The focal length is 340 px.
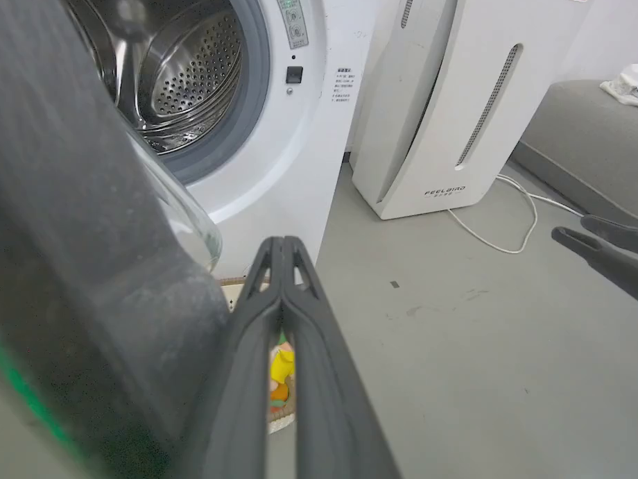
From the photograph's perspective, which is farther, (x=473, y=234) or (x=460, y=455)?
(x=473, y=234)

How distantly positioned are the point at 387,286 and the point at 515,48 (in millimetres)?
596

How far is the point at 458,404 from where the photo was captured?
0.666 metres

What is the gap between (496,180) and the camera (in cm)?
130.4

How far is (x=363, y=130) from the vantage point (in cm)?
108.3

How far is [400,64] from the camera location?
79.3 cm

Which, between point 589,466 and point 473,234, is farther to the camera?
point 473,234

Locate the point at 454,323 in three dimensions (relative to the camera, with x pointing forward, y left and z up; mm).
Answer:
(803, -303, -190)

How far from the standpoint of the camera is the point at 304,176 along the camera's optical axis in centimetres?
54.4

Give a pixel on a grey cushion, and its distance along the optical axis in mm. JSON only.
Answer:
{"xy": [625, 153], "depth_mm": 1054}

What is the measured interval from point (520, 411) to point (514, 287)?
0.337 m

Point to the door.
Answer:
(22, 228)

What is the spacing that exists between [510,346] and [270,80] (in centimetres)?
74.5

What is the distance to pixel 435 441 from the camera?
1.992 ft

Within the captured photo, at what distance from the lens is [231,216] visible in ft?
1.793

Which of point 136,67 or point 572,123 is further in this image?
point 572,123

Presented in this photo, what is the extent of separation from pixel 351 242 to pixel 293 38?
0.600m

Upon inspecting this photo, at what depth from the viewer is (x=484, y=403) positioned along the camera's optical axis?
67.6 centimetres

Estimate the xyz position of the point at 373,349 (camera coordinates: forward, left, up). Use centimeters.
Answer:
(71.8, -10.8, -22.5)
